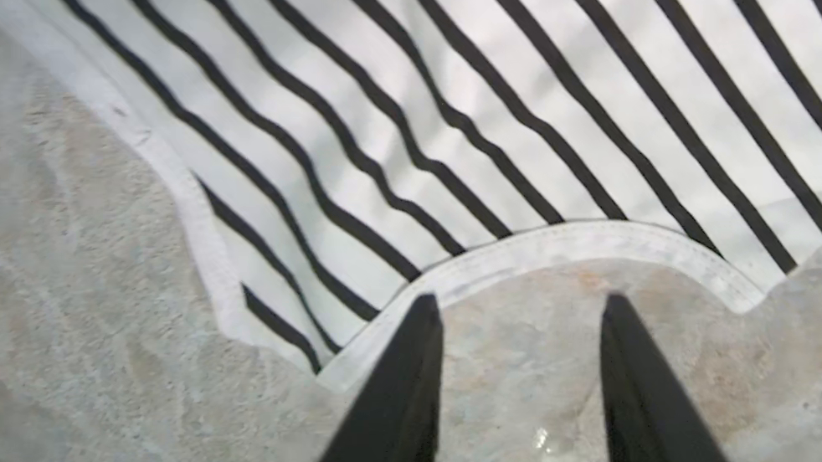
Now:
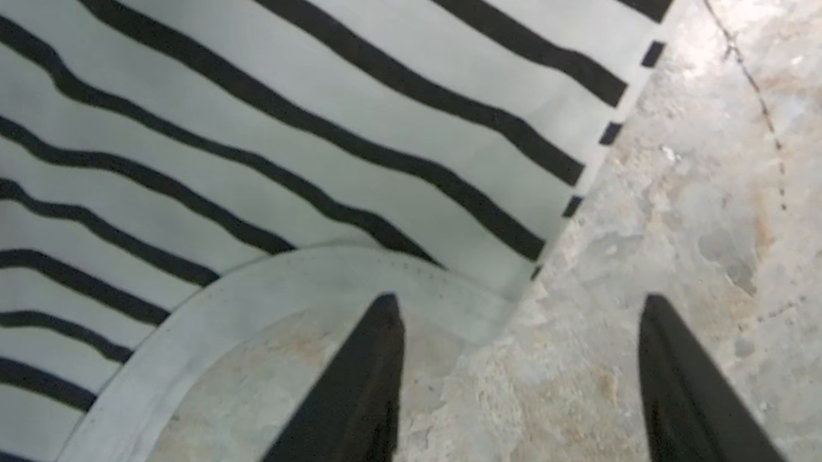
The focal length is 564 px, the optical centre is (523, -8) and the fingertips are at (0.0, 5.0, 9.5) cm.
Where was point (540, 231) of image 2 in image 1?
[797, 258]
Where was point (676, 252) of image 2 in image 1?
out of view
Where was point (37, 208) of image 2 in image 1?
[470, 139]
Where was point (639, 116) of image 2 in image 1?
out of view
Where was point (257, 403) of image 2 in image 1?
[526, 306]
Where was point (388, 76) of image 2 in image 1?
[763, 144]
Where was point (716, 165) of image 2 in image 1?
out of view
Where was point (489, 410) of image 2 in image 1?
[679, 352]
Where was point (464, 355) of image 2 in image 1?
[688, 314]
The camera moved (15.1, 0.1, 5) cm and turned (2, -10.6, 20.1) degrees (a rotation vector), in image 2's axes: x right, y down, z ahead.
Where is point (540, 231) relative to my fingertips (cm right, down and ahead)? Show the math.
Same point in image 1: (797, 258)
Lens distortion: small
Without the rotation = (797, 258) rotated by (-2, 10.6, -20.1) degrees = (1040, 172)
Disparity in x = 1040 − 540 = 500 px
Pixels from centre = 1040 − 523 = 517 px
Depth = (focal length × move right − pixels from centre × move ahead) / disparity = (564 × 15.1 − 517 × 5) / 500 = (8516.4 − 2585) / 500 = 5931.4 / 500 = 11.9 cm
Right of the camera ≈ 0.4 cm
Down from the camera ≈ 4.7 cm
From the fingertips = (right, down, depth) − fingertips = (0.4, 4.7, 11.9) − (0.0, 5.0, 9.5) = (0.4, -0.3, 2.4) cm
If I closed now, would that point be between the fingertips? no
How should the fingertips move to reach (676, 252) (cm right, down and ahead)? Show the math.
Same point in image 1: out of view, so can't triangulate
Estimated depth ≈ 12.6 cm
Right of the camera ≈ 3.4 cm
Down from the camera ≈ 5.4 cm
From the fingertips = (right, down, depth) − fingertips = (3.4, 5.4, 12.6) − (0.0, 5.0, 9.5) = (3.4, 0.4, 3.1) cm
If I closed now, would that point be between the fingertips? no
